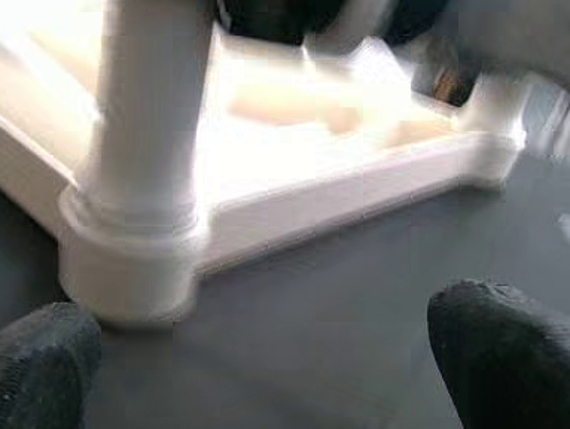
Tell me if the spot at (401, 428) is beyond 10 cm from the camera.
Yes.

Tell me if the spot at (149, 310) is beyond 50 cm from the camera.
No.

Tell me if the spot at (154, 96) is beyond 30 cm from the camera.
No.

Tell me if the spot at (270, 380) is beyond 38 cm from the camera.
No.

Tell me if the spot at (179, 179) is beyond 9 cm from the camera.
Yes.

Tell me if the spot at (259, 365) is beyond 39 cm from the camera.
No.

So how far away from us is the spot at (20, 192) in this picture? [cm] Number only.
29.3

